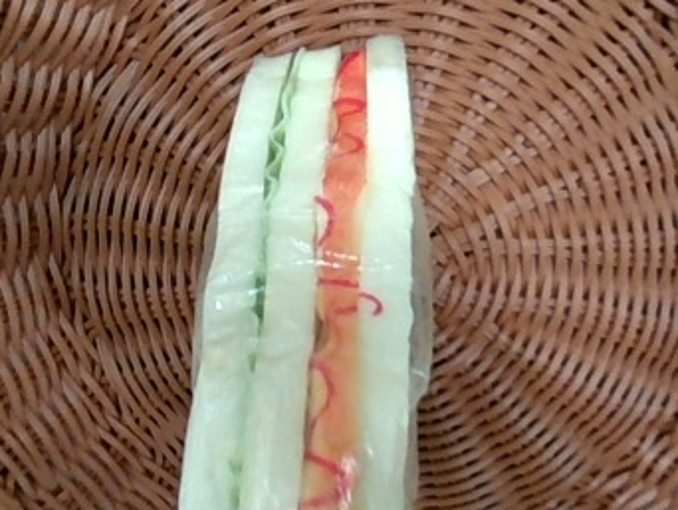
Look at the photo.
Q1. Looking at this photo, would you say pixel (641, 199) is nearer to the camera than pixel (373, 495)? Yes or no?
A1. No

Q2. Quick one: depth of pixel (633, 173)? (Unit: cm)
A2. 24.2

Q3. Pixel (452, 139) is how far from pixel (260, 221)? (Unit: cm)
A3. 8.5

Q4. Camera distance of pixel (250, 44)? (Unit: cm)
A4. 24.7

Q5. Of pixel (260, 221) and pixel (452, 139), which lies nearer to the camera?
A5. pixel (260, 221)

